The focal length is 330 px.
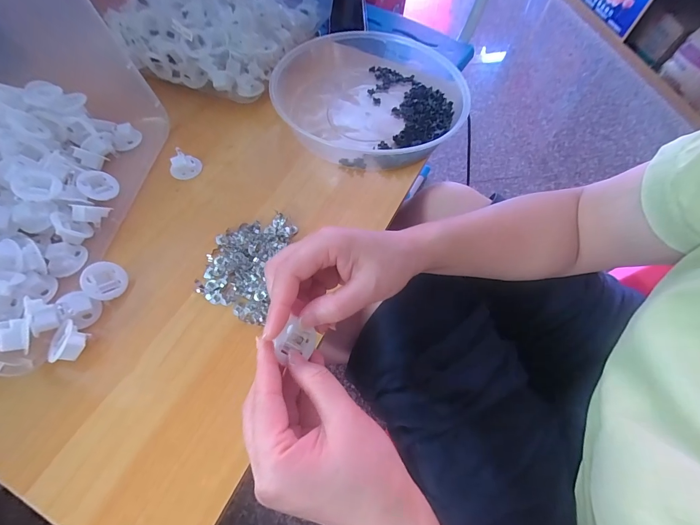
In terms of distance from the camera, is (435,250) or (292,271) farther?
(435,250)

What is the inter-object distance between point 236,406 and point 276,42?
1.555 feet

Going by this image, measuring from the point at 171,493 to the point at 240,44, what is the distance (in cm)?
48.9

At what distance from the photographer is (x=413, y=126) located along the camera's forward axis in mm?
413

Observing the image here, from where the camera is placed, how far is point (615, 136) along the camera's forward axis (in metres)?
1.710

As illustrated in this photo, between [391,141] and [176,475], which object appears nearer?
[176,475]

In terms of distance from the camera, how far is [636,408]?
8.46 inches

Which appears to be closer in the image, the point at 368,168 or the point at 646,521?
the point at 646,521

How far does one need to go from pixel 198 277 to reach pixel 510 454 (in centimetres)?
32.0

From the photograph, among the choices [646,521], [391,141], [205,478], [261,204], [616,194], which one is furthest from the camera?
[391,141]

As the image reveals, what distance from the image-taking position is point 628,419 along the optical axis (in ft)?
0.692

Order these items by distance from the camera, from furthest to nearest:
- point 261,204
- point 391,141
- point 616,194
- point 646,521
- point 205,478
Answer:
point 391,141 > point 261,204 > point 616,194 > point 205,478 > point 646,521

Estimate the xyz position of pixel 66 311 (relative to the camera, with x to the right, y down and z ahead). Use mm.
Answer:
(-235, 41, 280)

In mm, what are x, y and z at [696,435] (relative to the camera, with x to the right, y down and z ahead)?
(189, 94, 182)

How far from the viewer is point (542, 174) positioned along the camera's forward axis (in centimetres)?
130.0

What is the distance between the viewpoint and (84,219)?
324 mm

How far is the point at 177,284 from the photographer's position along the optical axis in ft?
1.018

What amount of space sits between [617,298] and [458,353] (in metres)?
0.239

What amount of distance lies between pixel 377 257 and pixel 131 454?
227 mm

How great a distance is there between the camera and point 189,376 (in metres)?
0.269

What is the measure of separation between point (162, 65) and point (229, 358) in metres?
0.409

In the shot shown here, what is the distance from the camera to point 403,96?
0.467 metres

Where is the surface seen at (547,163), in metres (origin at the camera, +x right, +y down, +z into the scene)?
(0.806, -0.403, 1.360)
